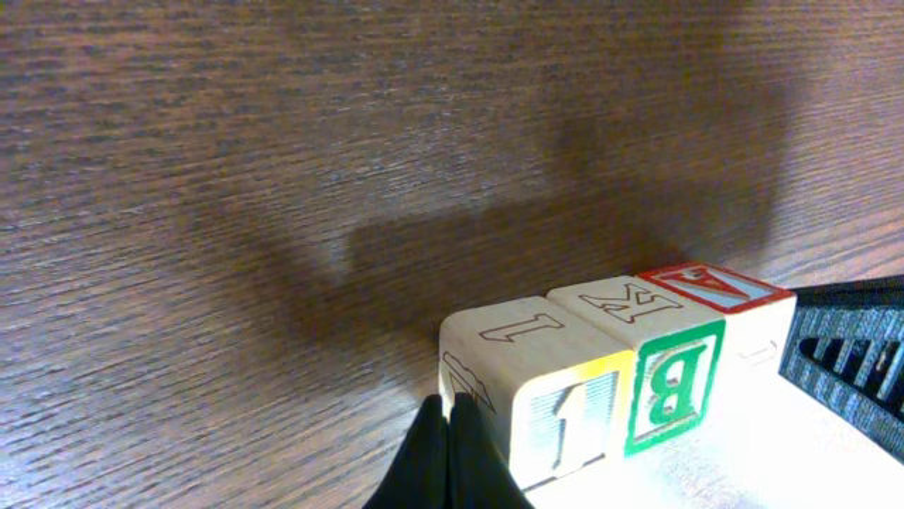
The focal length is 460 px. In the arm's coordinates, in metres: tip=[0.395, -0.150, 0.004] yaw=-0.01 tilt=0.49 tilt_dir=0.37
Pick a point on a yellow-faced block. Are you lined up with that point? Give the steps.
Yellow-faced block: pixel (567, 410)
Spot straight below the gripper: (421, 381)
Offset right in the image: about 0.018 m
Offset up in the image: about 0.006 m (measured parallel to the ground, though from here the point appears below the landing spot)
Image right, in the arm's axes = (cos(yaw), sin(yaw)) = (cos(-0.01), sin(-0.01)) = (1.000, -0.010)
Image up, in the arm's axes = (-sin(yaw), cos(yaw)) = (0.010, 1.000)
Move = offset right * image right + offset up * image up = 0.018 * (1.000, -0.010) + 0.006 * (0.010, 1.000) = (0.018, 0.006) m
Target = tip + move = (0.395, -0.150) + (0.018, 0.006) = (0.413, -0.144) m
Length of the move = sqrt(0.018^2 + 0.006^2) = 0.019 m
Lined up (within 0.02 m)? 0.019 < 0.02, so yes
